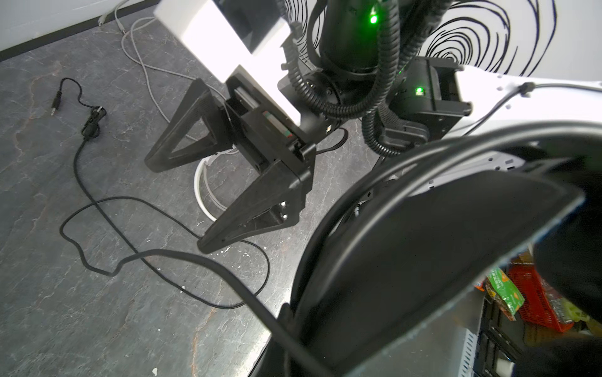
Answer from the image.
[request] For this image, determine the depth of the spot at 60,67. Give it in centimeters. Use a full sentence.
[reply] Looking through the camera, the spot at 60,67 is about 41.9 cm away.
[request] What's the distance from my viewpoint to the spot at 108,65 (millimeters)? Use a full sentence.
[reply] From the viewpoint of this photo, the spot at 108,65 is 453 mm away.
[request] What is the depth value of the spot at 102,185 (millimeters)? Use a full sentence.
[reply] Seen from the camera, the spot at 102,185 lies at a depth of 388 mm.
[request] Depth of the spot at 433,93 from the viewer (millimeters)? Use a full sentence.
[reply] The z-distance from the camera to the spot at 433,93 is 184 mm.
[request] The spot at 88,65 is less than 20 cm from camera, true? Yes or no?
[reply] no
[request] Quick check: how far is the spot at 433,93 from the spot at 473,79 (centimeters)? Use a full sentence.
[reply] A straight line from the spot at 433,93 to the spot at 473,79 would be 4.3 cm long.
